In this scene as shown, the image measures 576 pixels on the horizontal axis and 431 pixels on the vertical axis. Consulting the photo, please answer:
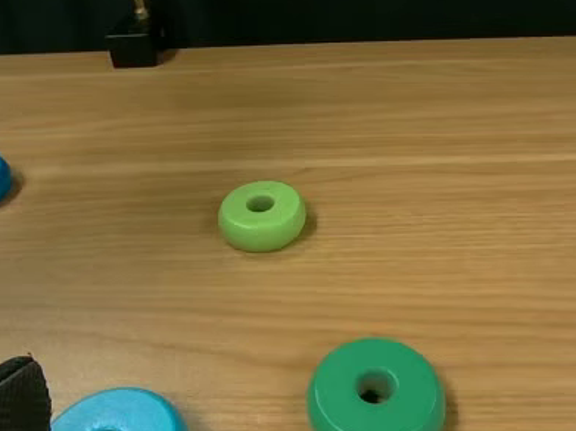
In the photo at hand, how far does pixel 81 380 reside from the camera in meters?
0.285

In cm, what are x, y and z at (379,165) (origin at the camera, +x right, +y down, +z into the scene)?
(6.6, -3.6, 40.8)

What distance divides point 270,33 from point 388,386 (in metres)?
0.549

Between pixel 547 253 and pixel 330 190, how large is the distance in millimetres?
143

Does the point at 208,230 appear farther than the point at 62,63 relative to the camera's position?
No

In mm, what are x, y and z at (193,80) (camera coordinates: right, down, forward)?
(-90, -131, 550)

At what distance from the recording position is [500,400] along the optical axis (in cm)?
25.4

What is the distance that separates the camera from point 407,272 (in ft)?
1.055

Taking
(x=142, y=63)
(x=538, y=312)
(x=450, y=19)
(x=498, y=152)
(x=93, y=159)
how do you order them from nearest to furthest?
1. (x=538, y=312)
2. (x=498, y=152)
3. (x=93, y=159)
4. (x=142, y=63)
5. (x=450, y=19)

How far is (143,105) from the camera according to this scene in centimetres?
51.4

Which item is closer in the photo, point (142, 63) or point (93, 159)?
point (93, 159)

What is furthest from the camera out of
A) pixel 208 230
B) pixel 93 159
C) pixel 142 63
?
pixel 142 63

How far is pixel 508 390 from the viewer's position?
25.8 cm

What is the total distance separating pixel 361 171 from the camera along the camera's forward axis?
405mm

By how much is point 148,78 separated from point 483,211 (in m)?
0.356

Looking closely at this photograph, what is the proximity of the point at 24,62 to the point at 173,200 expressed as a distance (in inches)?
13.33

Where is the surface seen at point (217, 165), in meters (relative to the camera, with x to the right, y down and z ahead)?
(-0.052, -0.037, 0.426)

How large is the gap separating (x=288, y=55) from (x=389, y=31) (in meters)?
0.168

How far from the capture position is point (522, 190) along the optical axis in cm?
37.2

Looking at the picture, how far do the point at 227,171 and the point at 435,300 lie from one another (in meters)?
0.185

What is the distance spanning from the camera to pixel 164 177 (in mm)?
419

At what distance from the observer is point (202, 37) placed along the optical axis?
0.719 m
